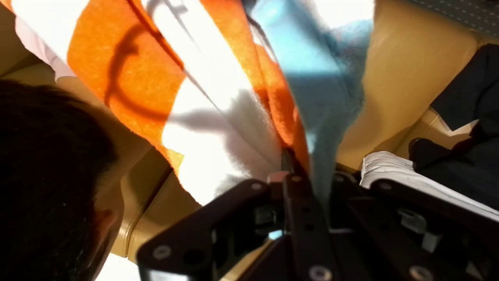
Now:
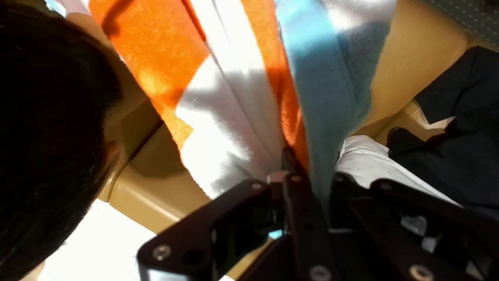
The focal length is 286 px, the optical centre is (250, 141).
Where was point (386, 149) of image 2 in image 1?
[410, 162]
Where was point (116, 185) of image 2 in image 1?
[132, 239]
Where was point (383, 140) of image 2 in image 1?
[405, 153]
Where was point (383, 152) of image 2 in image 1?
[408, 166]
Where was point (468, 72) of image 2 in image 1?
[484, 71]
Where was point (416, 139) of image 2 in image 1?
[440, 148]
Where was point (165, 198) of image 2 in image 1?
hidden
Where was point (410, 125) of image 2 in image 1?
[431, 134]
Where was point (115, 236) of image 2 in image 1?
out of view
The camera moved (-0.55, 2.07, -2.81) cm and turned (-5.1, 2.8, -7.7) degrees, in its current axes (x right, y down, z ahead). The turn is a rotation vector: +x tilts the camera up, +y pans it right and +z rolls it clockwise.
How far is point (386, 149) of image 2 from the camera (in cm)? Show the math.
In image 1: (410, 162)
Lens distortion: small
Corrected for the turn = (410, 162) rotated by (5.1, -2.8, 7.7) degrees = (389, 156)
Parallax in y = 156 - 149 = 7 px, too small to triangulate
Depth ≈ 86.5 cm
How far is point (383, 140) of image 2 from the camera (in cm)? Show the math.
In image 1: (405, 153)
Lens distortion: small
Corrected for the turn = (405, 153) rotated by (5.1, -2.8, 7.7) degrees = (386, 147)
Parallax in y = 147 - 140 = 7 px, too small to triangulate
Depth ≈ 90.7 cm
